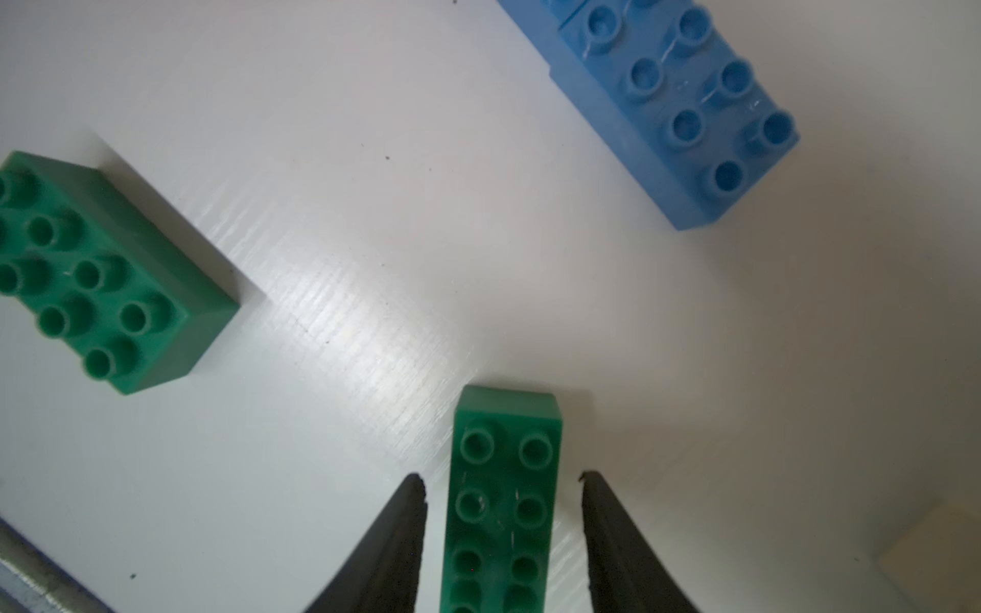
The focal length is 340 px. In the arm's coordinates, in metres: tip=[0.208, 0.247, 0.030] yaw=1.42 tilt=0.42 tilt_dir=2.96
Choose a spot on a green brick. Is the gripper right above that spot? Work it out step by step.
Green brick: pixel (501, 509)
Going straight down, the gripper lands at: (497, 497)
Gap right in the picture ≈ 0.000 m
Gap up in the picture ≈ -0.003 m
Picture right, in the arm's axes = (cos(yaw), sin(yaw)) = (cos(1.42), sin(1.42)) = (0.150, 0.989)
Picture up, in the arm's axes = (-sin(yaw), cos(yaw)) = (-0.989, 0.150)
Move = gap right × picture right + gap up × picture up = 0.000 × (0.150, 0.989) + (-0.003) × (-0.989, 0.150) = (0.003, 0.000) m
Target = tip + move = (0.208, 0.247) + (0.003, 0.000) = (0.211, 0.247) m
Length of the move = √(0.003² + 0.000²) = 0.003 m
Lined up (within 0.02 m)? 0.003 < 0.02, so yes
